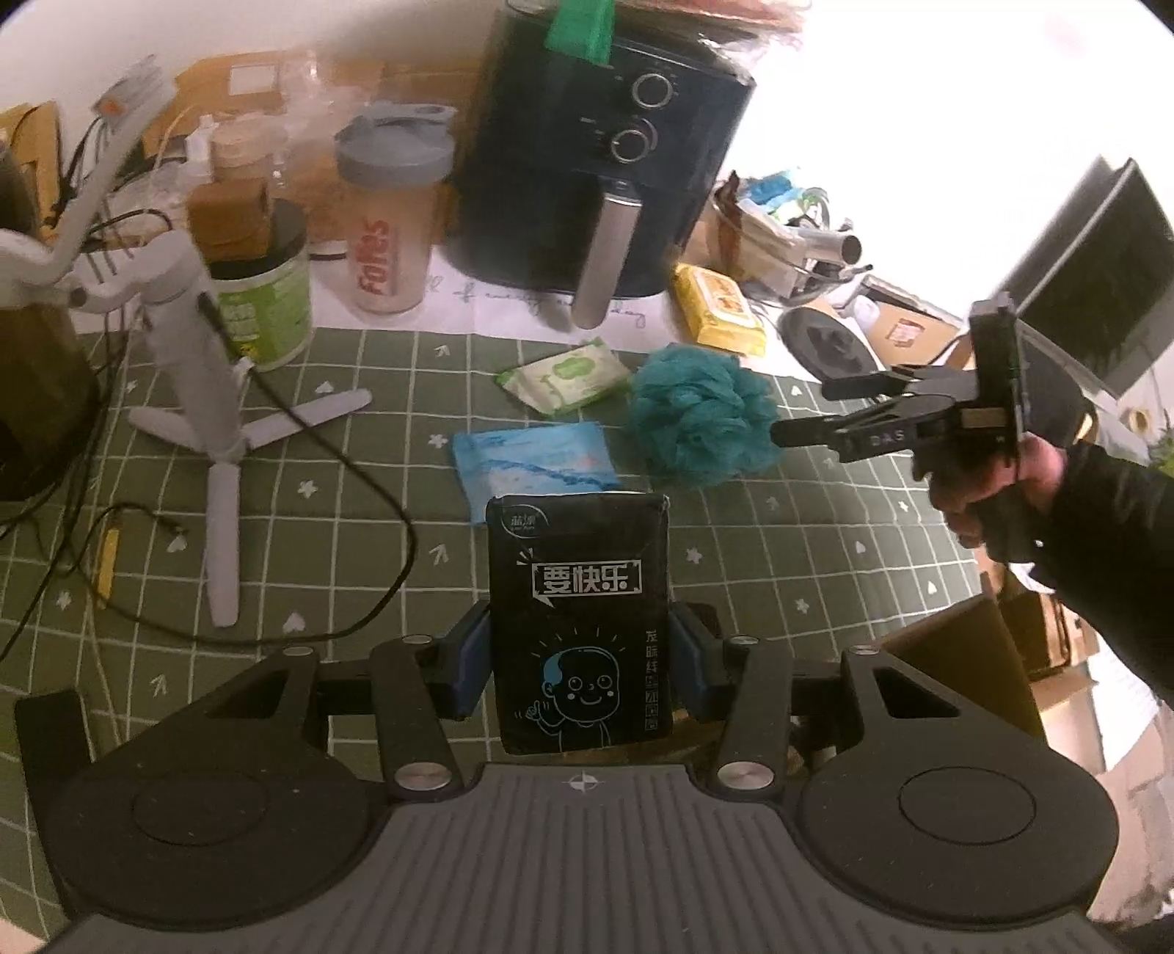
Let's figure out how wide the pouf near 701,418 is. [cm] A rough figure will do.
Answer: 12 centimetres.
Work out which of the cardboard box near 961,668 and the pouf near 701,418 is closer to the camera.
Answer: The cardboard box.
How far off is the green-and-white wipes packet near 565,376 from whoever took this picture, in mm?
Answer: 455 millimetres.
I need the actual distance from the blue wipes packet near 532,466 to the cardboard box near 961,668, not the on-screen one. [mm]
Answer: 336 millimetres.
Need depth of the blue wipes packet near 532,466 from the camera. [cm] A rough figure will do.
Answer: 40 centimetres.
